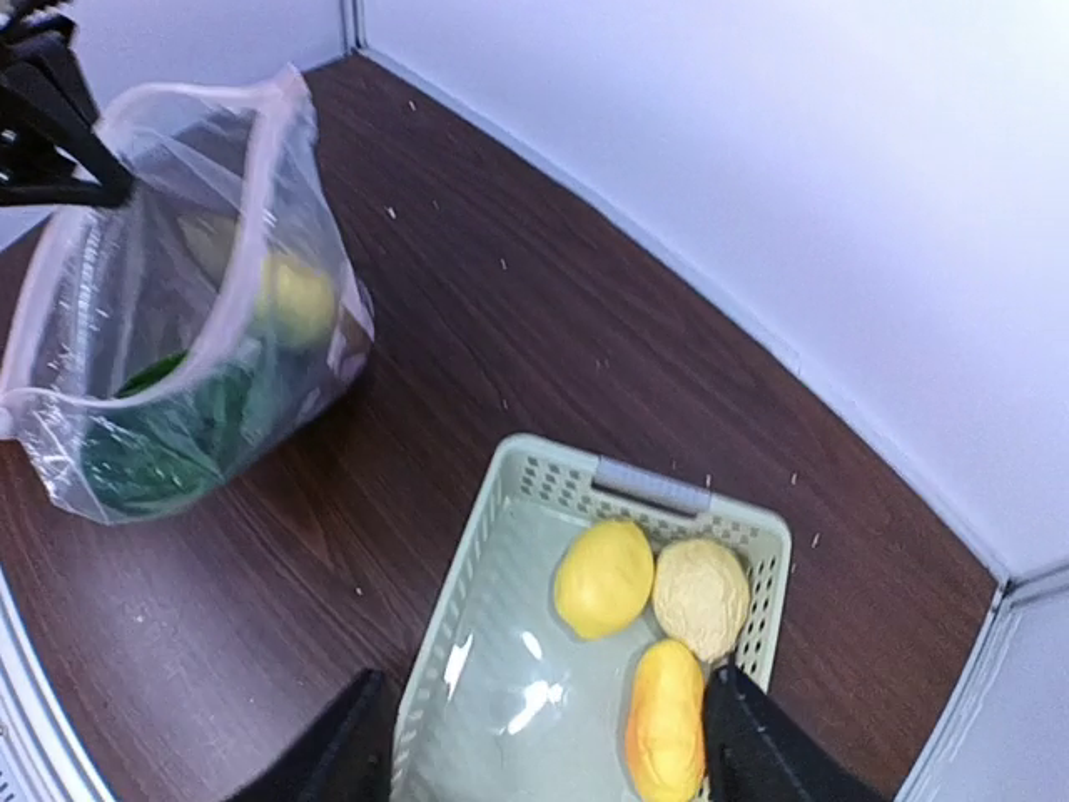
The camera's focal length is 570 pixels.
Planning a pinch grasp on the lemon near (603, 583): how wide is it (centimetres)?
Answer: 7.7 centimetres.
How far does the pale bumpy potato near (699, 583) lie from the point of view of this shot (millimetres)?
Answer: 346 millimetres.
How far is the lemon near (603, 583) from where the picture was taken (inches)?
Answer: 13.9 inches.
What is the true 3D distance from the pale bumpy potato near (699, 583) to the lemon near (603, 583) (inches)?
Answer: 2.5 inches.
